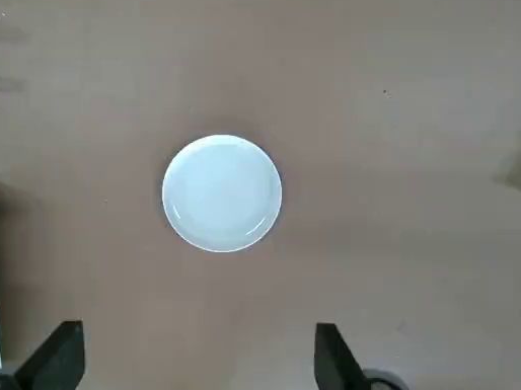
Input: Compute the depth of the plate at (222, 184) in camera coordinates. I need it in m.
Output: roughly 0.618 metres
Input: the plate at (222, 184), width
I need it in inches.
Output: roughly 7.3 inches
